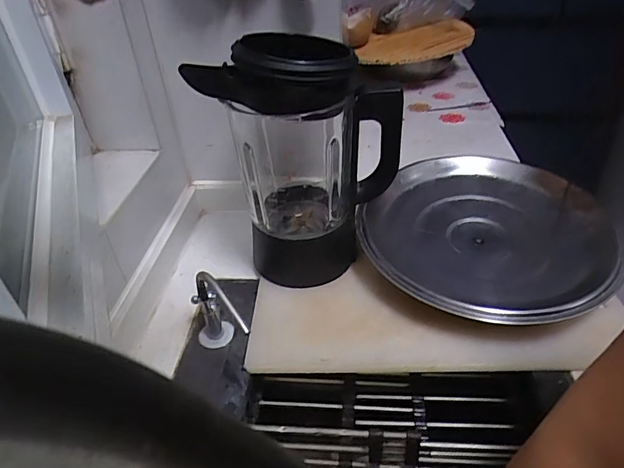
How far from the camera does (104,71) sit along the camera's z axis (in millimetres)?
626

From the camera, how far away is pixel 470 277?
57.2 centimetres

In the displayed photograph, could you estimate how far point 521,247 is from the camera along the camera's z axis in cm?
60.6

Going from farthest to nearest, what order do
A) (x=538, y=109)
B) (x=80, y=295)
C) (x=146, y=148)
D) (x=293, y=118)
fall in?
(x=538, y=109) → (x=146, y=148) → (x=293, y=118) → (x=80, y=295)

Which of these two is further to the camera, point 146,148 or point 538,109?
point 538,109

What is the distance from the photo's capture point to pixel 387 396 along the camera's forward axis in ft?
1.891

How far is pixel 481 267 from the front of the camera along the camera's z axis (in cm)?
58.9

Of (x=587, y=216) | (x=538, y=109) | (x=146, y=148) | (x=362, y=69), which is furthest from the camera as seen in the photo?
(x=538, y=109)

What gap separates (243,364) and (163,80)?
0.459 metres

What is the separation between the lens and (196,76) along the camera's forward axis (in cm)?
49.5

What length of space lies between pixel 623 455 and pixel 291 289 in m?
0.396

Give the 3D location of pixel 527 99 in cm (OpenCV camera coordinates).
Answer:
(62.2, -38.7, 131.0)

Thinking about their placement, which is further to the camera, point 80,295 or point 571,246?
point 571,246

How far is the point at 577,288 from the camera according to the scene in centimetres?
51.4

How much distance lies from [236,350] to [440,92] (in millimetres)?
778

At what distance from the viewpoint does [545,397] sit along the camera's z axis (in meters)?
0.475

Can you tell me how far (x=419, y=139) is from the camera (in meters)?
0.900

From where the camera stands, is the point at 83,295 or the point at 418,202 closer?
the point at 83,295

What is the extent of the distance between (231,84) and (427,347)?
0.363 m

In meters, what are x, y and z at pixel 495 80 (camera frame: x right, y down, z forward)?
(0.490, -0.409, 1.210)

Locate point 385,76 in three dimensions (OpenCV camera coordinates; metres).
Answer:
(0.157, -0.333, 0.967)

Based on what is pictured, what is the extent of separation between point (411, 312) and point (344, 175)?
187 millimetres

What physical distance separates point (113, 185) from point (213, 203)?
0.562ft
